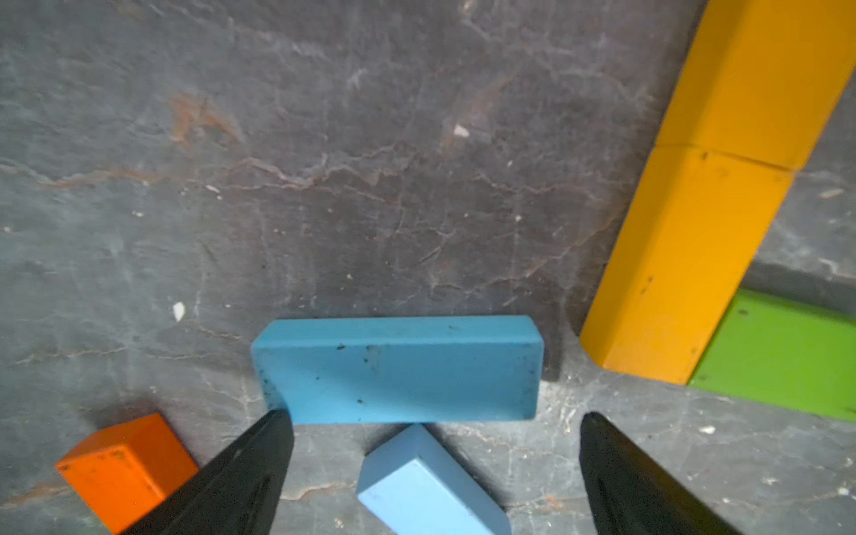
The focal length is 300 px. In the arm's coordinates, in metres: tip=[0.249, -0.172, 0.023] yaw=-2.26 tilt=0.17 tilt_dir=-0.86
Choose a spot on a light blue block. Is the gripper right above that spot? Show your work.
Light blue block: at (370, 368)
Spot straight below the gripper: (432, 428)
Offset right in the picture ≈ -0.018 m
Offset up in the picture ≈ 0.020 m
Picture right, in the arm's axes = (cos(yaw), sin(yaw)) = (cos(-2.26), sin(-2.26)) = (-0.636, -0.772)
Picture up, in the arm's axes = (-sin(yaw), cos(yaw)) = (0.772, -0.636)
Move = offset right × picture right + offset up × picture up = -0.018 × (-0.636, -0.772) + 0.020 × (0.772, -0.636) = (0.027, 0.001) m
New position = tip + move = (0.249, -0.172) + (0.027, 0.001) = (0.276, -0.171) m
Distance to move = √(0.027² + 0.001²) = 0.027 m
Lined up (within 0.02 m)? 0.027 ≥ 0.02, so no
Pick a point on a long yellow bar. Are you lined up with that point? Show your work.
Long yellow bar: at (771, 58)
Spot straight below the gripper: (432, 428)
Offset right in the picture ≈ 0.077 m
Offset up in the picture ≈ 0.096 m
Picture right, in the arm's axes = (cos(yaw), sin(yaw)) = (cos(-2.26), sin(-2.26)) = (-0.636, -0.772)
Picture up, in the arm's axes = (-sin(yaw), cos(yaw)) = (0.772, -0.636)
Move = offset right × picture right + offset up × picture up = 0.077 × (-0.636, -0.772) + 0.096 × (0.772, -0.636) = (0.025, -0.120) m
New position = tip + move = (0.249, -0.172) + (0.025, -0.120) = (0.274, -0.292) m
Distance to move = √(0.025² + (-0.120)²) = 0.123 m
Lined up (within 0.02 m)? 0.123 ≥ 0.02, so no
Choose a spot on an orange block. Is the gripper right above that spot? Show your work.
Orange block: at (129, 465)
Spot straight below the gripper: (432, 428)
Offset right in the picture ≈ -0.102 m
Offset up in the picture ≈ -0.014 m
Picture right, in the arm's axes = (cos(yaw), sin(yaw)) = (cos(-2.26), sin(-2.26)) = (-0.636, -0.772)
Picture up, in the arm's axes = (-sin(yaw), cos(yaw)) = (0.772, -0.636)
Move = offset right × picture right + offset up × picture up = -0.102 × (-0.636, -0.772) + (-0.014) × (0.772, -0.636) = (0.054, 0.088) m
New position = tip + move = (0.249, -0.172) + (0.054, 0.088) = (0.303, -0.084) m
Distance to move = √(0.054² + 0.088²) = 0.103 m
Lined up (within 0.02 m)? 0.103 ≥ 0.02, so no
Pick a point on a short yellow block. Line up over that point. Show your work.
Short yellow block: at (709, 197)
Spot straight below the gripper: (432, 428)
Offset right in the picture ≈ 0.070 m
Offset up in the picture ≈ 0.067 m
Picture right, in the arm's axes = (cos(yaw), sin(yaw)) = (cos(-2.26), sin(-2.26)) = (-0.636, -0.772)
Picture up, in the arm's axes = (-sin(yaw), cos(yaw)) = (0.772, -0.636)
Move = offset right × picture right + offset up × picture up = 0.070 × (-0.636, -0.772) + 0.067 × (0.772, -0.636) = (0.007, -0.097) m
New position = tip + move = (0.249, -0.172) + (0.007, -0.097) = (0.256, -0.269) m
Distance to move = √(0.007² + (-0.097)²) = 0.097 m
Lined up before the move (within 0.02 m)? 0.097 ≥ 0.02, so no
